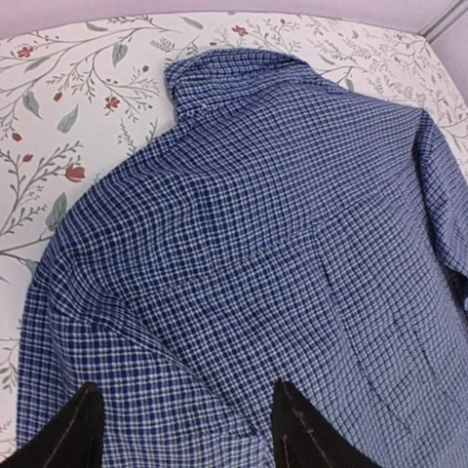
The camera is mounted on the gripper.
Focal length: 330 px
- How far away along the pointing direction is the sleeve at x=461, y=244 from the gripper fingertips?
[1] 0.154 m [2] 0.224 m
- [2]
- how far left-right is the sleeve at x=461, y=244 relative to the hand
[1] right 0.350 m [2] left 0.350 m
- [1]
- nearest to the jaws — the dark garment at x=69, y=443 or the dark blue checked shirt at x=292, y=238?
[1] the dark blue checked shirt [2] the dark garment
- [2]
